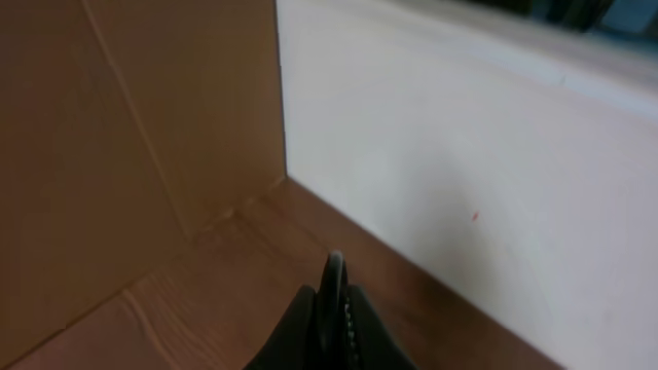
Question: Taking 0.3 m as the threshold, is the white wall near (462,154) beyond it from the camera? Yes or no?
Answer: Yes.

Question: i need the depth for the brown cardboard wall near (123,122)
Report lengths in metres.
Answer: 0.389 m.

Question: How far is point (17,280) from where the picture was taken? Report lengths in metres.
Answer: 0.386 m.

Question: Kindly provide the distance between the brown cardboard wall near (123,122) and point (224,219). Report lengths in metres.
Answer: 0.260 m.

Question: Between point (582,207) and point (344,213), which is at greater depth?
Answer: Point (344,213).

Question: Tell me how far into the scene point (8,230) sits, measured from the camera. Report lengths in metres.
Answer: 0.354 m.

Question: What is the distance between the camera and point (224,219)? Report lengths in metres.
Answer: 0.606 m.

